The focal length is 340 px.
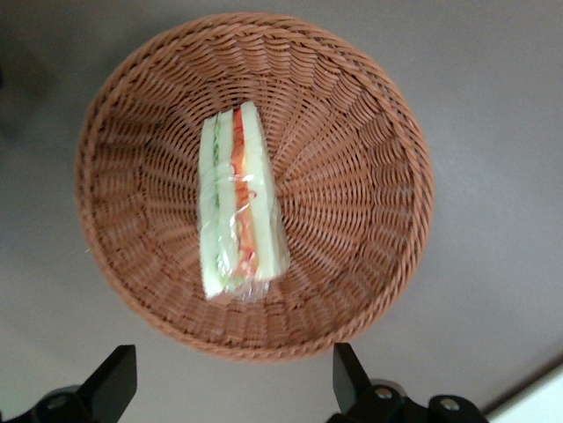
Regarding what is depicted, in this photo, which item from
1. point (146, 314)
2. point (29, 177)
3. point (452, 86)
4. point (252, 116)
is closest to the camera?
point (252, 116)

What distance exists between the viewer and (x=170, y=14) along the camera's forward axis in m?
0.286

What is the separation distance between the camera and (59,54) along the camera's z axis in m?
0.301

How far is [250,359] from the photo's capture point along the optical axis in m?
0.319

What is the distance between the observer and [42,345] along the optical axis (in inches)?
15.65

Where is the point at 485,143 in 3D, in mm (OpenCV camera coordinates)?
(179, -65, 301)

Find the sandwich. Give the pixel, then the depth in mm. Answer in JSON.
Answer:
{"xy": [239, 207], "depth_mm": 231}

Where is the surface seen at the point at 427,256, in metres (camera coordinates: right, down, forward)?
(0.142, 0.040, 0.336)

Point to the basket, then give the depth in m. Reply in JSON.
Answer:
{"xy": [369, 150], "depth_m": 0.295}

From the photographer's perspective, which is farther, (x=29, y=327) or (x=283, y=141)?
(x=29, y=327)

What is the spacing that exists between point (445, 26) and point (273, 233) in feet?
0.726

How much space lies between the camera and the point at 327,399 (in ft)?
1.301

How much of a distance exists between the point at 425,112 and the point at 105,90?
0.261 metres

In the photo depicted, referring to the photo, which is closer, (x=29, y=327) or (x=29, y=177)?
(x=29, y=177)

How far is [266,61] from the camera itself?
0.272 m

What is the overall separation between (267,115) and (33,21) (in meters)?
0.217

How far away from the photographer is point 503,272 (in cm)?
33.7

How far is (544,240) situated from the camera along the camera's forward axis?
324 mm

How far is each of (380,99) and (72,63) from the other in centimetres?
26.9
